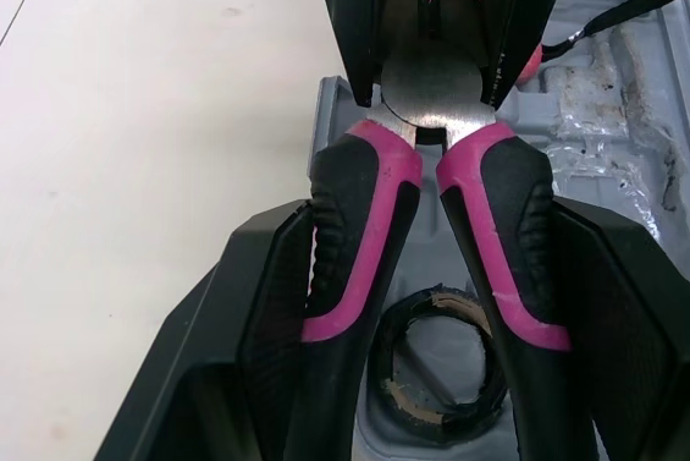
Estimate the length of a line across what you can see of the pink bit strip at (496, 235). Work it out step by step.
Actual span ~ 3.7 cm
Endpoints: (470, 135), (525, 341)
Span in the image = sqrt((525 - 470)**2 + (341 - 135)**2) = 213 px
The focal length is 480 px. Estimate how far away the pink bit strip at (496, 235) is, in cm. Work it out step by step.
Distance = focal length * actual span / span in the image = 480 * 3.7 / 213 = 8.3 cm
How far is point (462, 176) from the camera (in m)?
0.086
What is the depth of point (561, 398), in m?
0.074
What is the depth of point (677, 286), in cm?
6.2
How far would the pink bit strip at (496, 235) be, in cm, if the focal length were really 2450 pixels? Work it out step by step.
Distance = focal length * actual span / span in the image = 2450 * 3.7 / 213 = 42.6 cm
